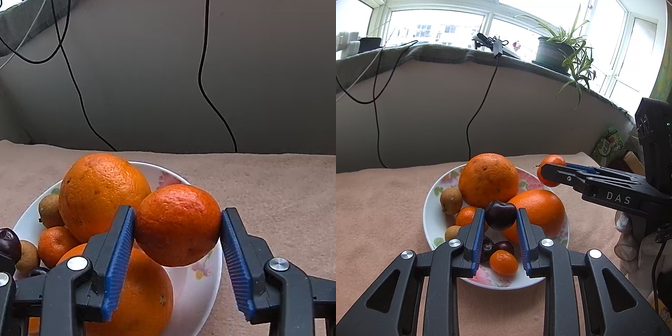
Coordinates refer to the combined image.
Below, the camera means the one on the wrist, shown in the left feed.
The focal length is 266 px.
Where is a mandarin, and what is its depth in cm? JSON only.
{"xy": [177, 224], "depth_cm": 10.4}
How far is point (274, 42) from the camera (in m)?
0.284
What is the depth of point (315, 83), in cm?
30.0
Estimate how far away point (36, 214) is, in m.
0.208
